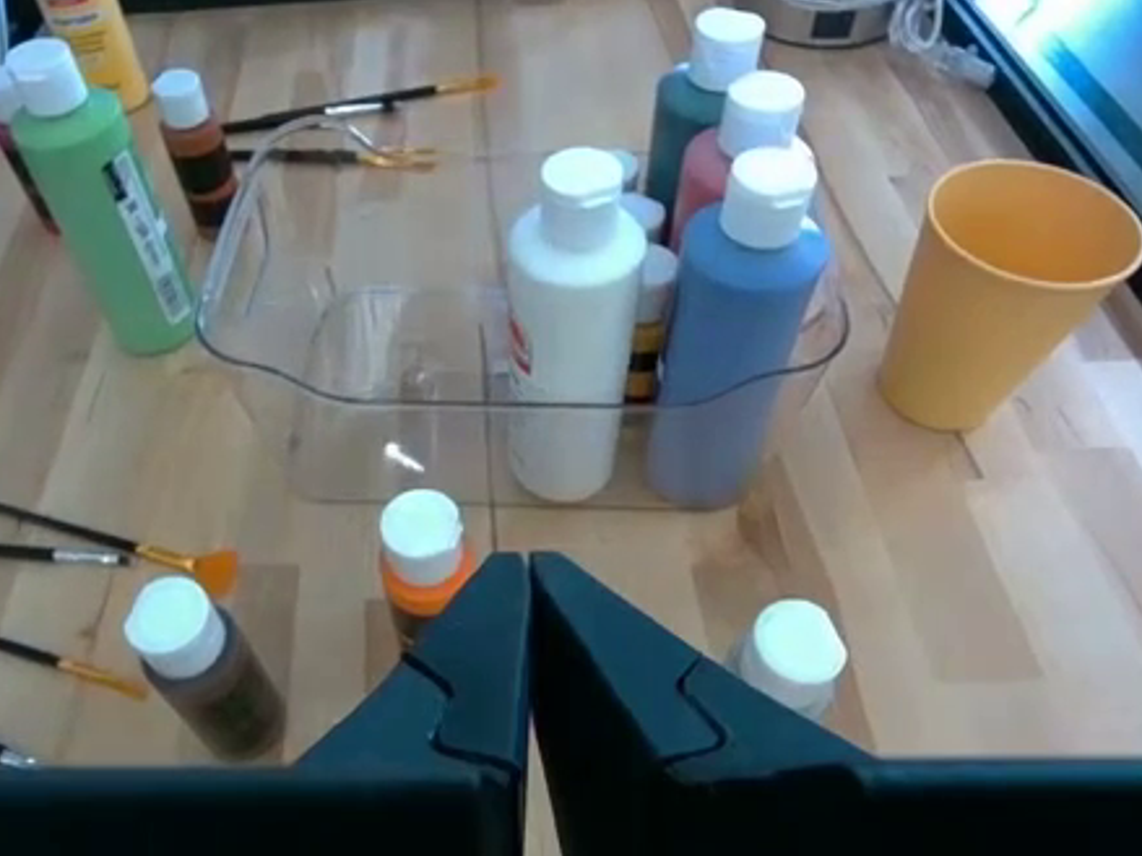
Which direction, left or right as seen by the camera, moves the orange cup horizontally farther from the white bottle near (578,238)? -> Right.
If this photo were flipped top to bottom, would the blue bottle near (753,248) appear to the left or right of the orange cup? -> Left.
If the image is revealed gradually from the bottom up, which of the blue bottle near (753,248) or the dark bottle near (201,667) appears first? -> The dark bottle.
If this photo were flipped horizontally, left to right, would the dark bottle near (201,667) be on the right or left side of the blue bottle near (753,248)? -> Right.
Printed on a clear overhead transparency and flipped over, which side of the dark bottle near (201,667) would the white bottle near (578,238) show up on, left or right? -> Left.
